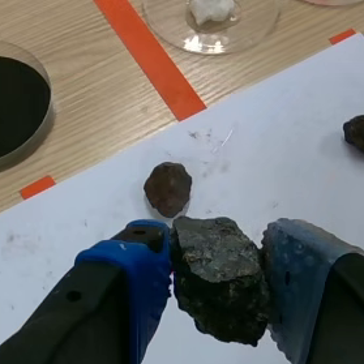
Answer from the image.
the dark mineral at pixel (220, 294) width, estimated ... 2.4 centimetres
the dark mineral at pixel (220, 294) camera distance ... 13.0 centimetres
